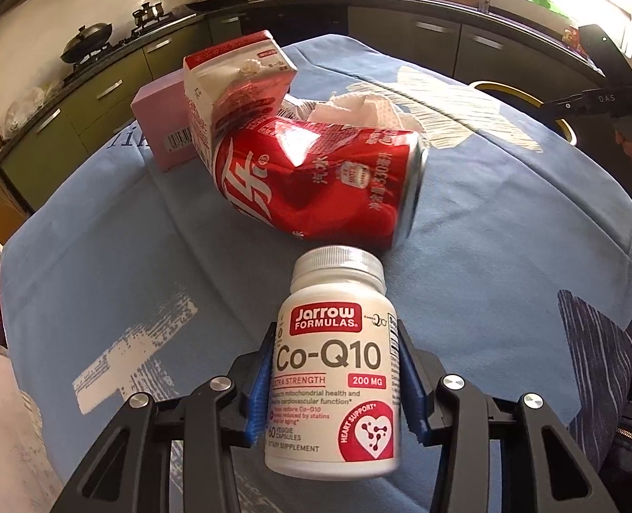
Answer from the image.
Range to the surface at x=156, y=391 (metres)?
The z-distance from the camera to the surface at x=156, y=391 is 0.122 metres.
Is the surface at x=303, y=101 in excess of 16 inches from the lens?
Nope.
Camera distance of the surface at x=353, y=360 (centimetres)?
The depth of the surface at x=353, y=360 is 7.8 centimetres.
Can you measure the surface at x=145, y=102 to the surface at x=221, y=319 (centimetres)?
From the surface at x=145, y=102 to the surface at x=221, y=319 it is 18.0 centimetres.
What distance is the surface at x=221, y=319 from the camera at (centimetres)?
Measured from the camera, the surface at x=221, y=319 is 14.3 centimetres away.
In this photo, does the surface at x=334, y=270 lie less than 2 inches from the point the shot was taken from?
Nope.
